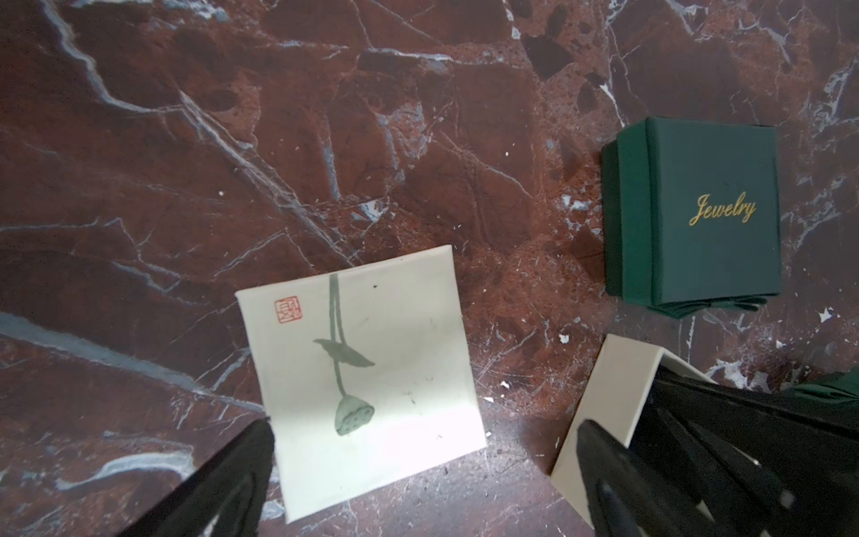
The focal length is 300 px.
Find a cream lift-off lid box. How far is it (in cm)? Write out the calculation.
Position in the image: (356, 336)
Edges: (343, 270), (390, 482)
Size in the image = √((390 - 343)² + (482 - 270)²) = 217 px
True size ≈ 8.6 cm
Distance = focal length · true size / size in the image = 300 · 8.6 / 217 = 11.9 cm
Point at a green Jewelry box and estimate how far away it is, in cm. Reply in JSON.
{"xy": [690, 176], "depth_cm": 14.6}
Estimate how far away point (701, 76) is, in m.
0.19
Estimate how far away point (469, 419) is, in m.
0.13
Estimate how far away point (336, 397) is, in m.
0.12
